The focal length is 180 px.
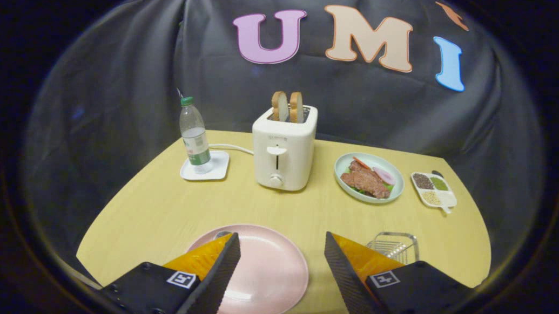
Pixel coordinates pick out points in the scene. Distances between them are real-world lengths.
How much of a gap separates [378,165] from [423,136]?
355 mm

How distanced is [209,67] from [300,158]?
0.688 m

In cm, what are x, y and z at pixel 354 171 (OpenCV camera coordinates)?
(20.5, 4.5, 45.2)

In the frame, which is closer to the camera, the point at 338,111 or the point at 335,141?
the point at 338,111

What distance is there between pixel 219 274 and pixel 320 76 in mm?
713

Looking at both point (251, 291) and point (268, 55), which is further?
point (268, 55)

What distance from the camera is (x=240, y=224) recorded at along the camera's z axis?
30.5 cm

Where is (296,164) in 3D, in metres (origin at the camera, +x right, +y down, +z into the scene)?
(0.037, 0.018, 0.375)

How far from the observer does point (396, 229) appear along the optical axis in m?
0.300

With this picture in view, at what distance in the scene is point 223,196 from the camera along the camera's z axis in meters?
0.409

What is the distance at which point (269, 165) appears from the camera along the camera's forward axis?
0.394 m

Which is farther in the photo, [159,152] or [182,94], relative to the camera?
[159,152]

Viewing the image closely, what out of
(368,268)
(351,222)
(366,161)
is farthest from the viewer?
(366,161)

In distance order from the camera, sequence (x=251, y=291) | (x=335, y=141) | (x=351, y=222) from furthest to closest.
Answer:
(x=335, y=141) > (x=351, y=222) > (x=251, y=291)

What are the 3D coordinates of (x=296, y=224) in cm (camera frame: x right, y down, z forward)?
(3.5, 15.9, 33.8)

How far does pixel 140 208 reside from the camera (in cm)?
34.7

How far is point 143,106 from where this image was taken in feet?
2.227

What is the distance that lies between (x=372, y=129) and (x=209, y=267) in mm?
752

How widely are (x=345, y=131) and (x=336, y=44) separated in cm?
42.3

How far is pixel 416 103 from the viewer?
1.753 feet

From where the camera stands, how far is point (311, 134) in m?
0.355

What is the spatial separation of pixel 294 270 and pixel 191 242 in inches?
8.21

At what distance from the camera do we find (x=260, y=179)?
17.04 inches
